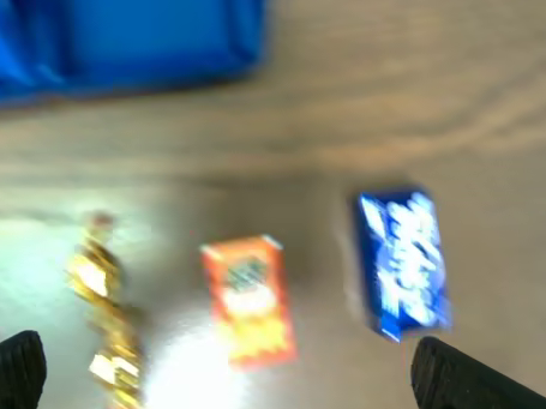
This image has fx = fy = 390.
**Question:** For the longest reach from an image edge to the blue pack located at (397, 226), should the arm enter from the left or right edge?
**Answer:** left

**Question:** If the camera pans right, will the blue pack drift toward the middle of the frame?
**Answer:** yes

